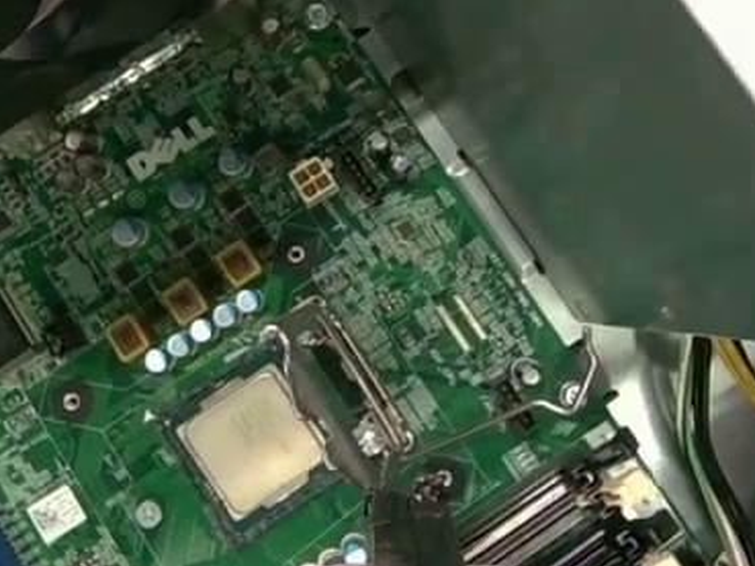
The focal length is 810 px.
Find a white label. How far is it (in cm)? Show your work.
Position in the image: (56, 513)
Opposite edges: (36, 526), (79, 501)
Size in pixels = √((79 − 36)² + (526 − 501)²) = 50 px
Real size ≈ 1.4 cm
Depth = focal length × real size ÷ size in pixels = 810 × 1.4 ÷ 50 = 22.7 cm
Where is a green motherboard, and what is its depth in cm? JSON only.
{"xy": [82, 319], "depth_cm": 23.0}
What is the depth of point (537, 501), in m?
0.222
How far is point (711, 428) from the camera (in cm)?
23.6
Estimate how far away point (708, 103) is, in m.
0.103
